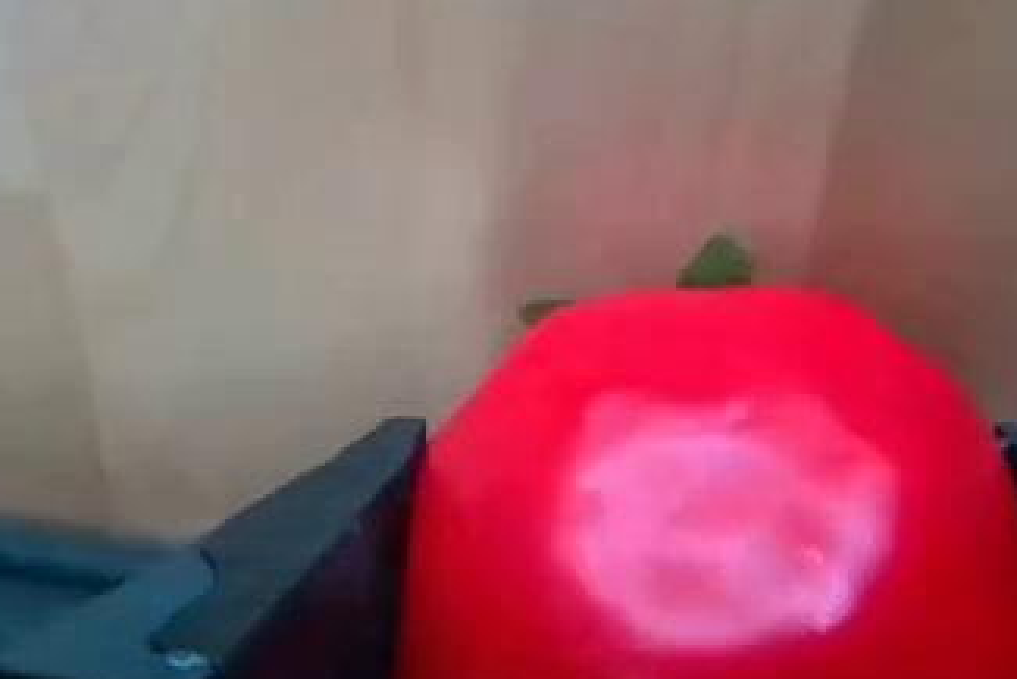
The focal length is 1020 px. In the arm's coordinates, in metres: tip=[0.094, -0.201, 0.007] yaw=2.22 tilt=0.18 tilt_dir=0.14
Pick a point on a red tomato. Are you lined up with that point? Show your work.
Red tomato: pixel (718, 564)
Where the gripper would land: (678, 469)
Offset right in the picture ≈ 0.002 m
Offset up in the picture ≈ 0.013 m (measured parallel to the ground, though from here the point appears below the landing spot)
Picture right, in the arm's axes = (cos(yaw), sin(yaw)) = (cos(2.22), sin(2.22)) = (-0.605, 0.797)
Picture up, in the arm's axes = (-sin(yaw), cos(yaw)) = (-0.797, -0.605)
Move = offset right * picture right + offset up * picture up = 0.002 * (-0.605, 0.797) + 0.013 * (-0.797, -0.605) = (-0.012, -0.006) m
Target = tip + move = (0.094, -0.201) + (-0.012, -0.006) = (0.082, -0.207) m
Length of the move = sqrt((-0.012)^2 + (-0.006)^2) = 0.013 m
Lined up (within 0.02 m)? 0.013 < 0.02, so yes
